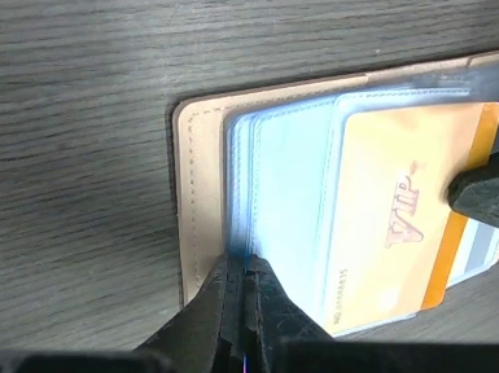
How far are the gripper fingertips from the flat tan leather-like card holder at (193, 188)? Answer: 3.0 cm
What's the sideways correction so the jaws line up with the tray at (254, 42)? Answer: I can't see the tray here.
How much more must the gripper move forward for its fingers to be level with the yellow-orange plastic credit card at (394, 214)? Answer: 2.4 cm
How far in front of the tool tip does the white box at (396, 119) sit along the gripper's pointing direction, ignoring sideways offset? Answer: This image doesn't seem to have a white box in it.
